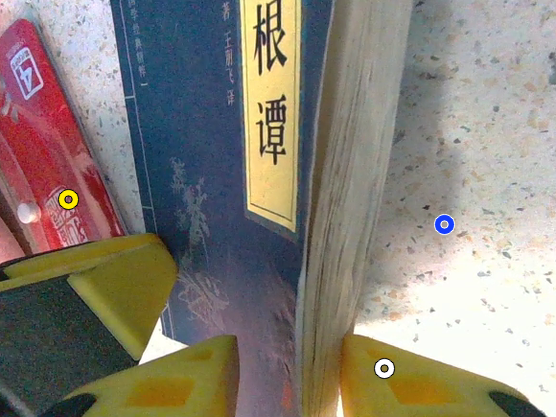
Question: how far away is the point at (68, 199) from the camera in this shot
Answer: Its depth is about 20 centimeters.

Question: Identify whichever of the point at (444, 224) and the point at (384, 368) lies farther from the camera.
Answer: My answer is the point at (444, 224).

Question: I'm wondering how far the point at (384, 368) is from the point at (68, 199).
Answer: Straight line: 19 centimeters.

